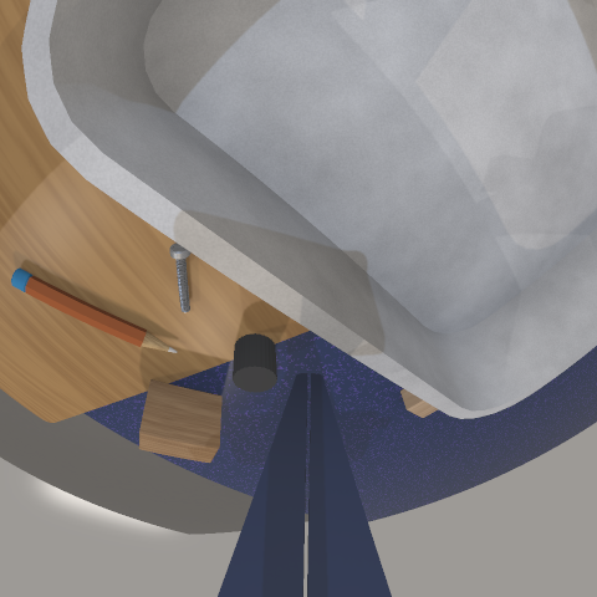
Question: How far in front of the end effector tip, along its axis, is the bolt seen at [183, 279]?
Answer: 4.7 centimetres

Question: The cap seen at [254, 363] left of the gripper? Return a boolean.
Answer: true

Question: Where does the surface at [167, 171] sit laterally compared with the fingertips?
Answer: 3.5 centimetres left

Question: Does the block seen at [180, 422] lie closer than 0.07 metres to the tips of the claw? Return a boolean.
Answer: false

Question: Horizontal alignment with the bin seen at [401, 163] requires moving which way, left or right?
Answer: right

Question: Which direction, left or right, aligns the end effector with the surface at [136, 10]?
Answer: left

